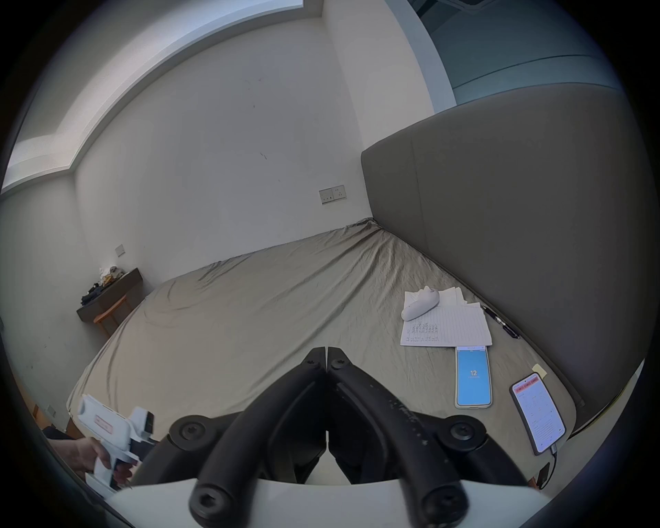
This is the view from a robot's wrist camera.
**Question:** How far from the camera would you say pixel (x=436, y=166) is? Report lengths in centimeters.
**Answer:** 45.5

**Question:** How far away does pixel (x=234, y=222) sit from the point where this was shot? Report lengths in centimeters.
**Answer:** 131.1

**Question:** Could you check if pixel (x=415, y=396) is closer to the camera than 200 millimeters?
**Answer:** nope

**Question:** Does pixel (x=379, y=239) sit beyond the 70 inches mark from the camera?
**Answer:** nope

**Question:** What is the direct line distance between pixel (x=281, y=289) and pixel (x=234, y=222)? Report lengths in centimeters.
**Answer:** 84.6

